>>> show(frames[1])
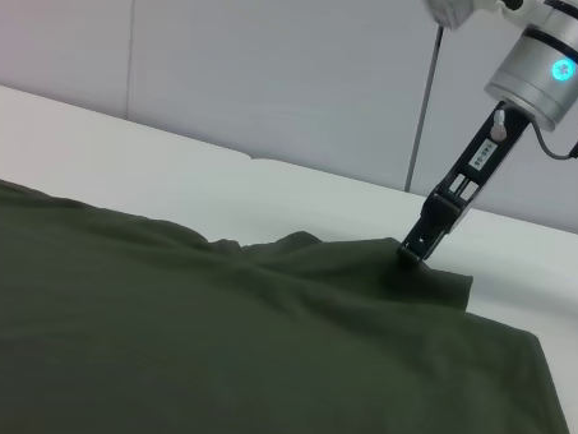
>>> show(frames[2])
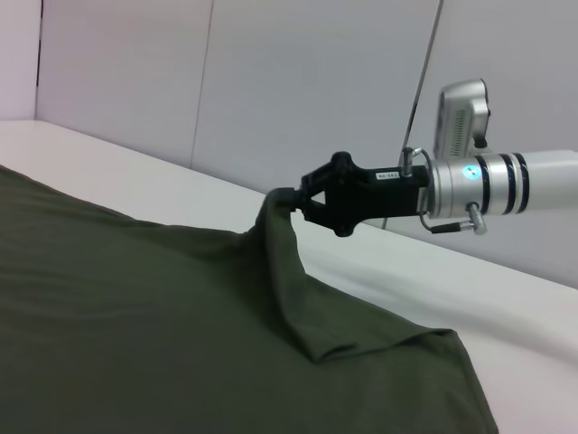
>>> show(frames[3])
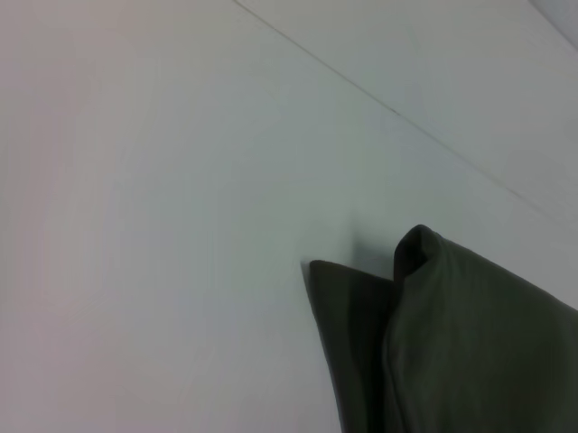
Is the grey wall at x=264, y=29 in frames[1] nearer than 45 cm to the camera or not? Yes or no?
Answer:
no
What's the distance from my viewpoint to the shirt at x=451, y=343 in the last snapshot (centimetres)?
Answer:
About 26.7 cm.
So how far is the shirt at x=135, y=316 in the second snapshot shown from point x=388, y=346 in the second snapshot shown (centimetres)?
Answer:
About 21.7 cm apart.
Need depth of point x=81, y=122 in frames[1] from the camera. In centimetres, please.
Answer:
94.2 cm or so.
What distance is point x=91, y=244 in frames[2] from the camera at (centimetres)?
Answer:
Its depth is about 58.8 cm.
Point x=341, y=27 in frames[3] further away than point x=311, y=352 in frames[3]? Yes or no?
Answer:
yes
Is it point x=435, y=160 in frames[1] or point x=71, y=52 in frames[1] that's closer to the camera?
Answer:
point x=435, y=160 in frames[1]
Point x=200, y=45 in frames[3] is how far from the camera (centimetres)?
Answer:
Roughly 27.6 cm.
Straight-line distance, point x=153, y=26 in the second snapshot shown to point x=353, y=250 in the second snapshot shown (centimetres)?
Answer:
About 56.1 cm.
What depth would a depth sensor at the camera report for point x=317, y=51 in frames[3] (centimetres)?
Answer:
Estimated at 35.5 cm.
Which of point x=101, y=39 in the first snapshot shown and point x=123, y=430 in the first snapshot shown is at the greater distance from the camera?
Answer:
It would be point x=101, y=39 in the first snapshot shown.
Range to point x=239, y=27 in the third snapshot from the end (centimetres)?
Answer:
Maybe 89.8 cm.
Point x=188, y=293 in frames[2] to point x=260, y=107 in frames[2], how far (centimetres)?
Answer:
It comes to 48.4 cm.
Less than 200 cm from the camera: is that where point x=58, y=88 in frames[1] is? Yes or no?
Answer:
yes
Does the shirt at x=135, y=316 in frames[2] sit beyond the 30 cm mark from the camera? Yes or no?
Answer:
yes
